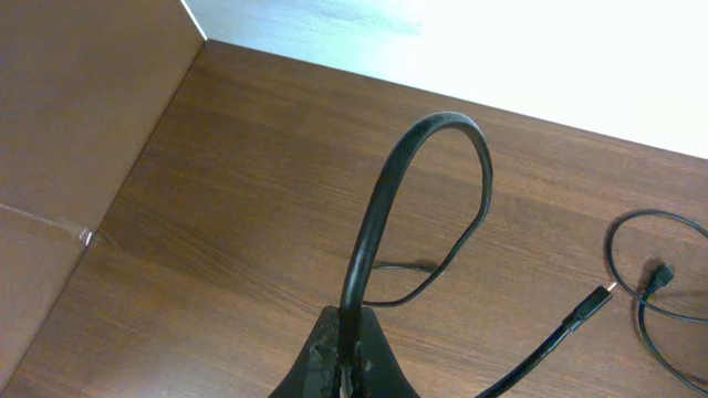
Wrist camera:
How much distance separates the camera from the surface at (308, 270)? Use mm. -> 540 mm
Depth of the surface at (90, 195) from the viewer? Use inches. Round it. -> 22 in
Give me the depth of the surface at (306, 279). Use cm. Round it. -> 54 cm
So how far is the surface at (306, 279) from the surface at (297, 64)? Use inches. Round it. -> 16 in
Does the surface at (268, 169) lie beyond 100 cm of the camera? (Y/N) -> N
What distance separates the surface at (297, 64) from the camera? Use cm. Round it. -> 67 cm
